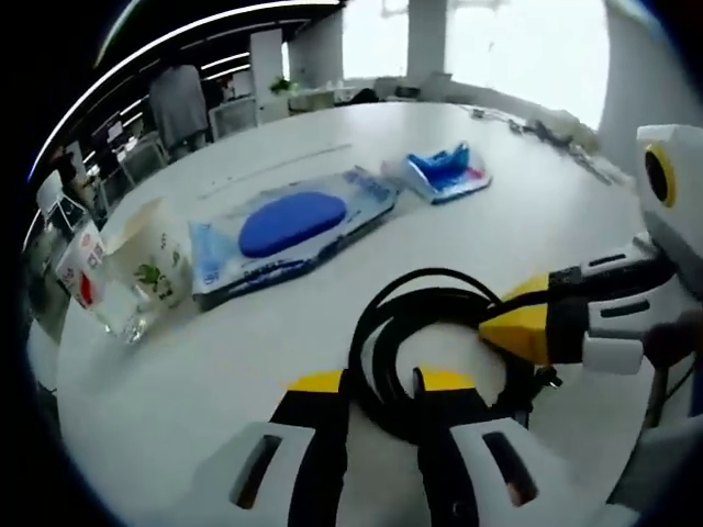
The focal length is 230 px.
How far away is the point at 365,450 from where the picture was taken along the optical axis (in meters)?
0.09

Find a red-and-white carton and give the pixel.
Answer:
[82,269]

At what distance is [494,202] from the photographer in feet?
0.83

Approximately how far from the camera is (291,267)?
17.2cm

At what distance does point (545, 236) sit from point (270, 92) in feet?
12.38

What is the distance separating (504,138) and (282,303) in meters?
0.71

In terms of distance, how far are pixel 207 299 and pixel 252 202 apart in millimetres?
124

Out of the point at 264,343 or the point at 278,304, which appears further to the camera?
the point at 278,304

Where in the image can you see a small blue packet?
(445, 170)

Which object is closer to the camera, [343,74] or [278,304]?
[278,304]

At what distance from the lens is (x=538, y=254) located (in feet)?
0.63

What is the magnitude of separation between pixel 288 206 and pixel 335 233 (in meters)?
0.07

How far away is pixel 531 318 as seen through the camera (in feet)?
0.32

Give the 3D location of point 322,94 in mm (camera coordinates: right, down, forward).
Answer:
(-697, -2330, 2385)

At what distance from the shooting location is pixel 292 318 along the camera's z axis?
0.15 m

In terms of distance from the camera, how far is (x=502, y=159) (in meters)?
0.38

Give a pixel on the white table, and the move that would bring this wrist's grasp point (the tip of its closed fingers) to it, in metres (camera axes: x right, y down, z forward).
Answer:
[330, 318], offset (-0.027, -0.019, 0.026)

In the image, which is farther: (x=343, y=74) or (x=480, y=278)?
(x=343, y=74)

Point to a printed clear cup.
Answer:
(154, 264)

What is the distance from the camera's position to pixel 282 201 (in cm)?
22.8

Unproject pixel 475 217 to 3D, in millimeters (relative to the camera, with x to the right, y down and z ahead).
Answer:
(107, -57, 229)

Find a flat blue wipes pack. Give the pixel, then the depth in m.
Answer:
[291, 225], 0.201 m
